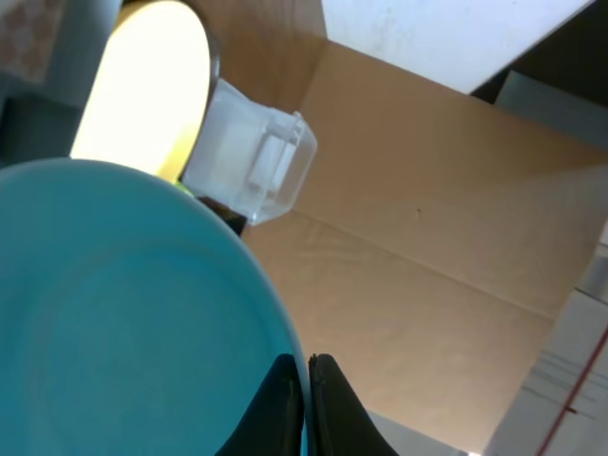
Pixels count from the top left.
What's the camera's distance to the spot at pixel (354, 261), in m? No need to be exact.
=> 1.03 m
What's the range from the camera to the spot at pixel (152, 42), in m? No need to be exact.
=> 0.30 m
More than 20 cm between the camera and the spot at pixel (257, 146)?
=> yes
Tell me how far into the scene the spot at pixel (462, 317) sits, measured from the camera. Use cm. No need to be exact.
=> 101 cm
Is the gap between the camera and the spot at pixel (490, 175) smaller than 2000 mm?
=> yes
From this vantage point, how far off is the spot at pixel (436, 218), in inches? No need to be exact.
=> 39 in
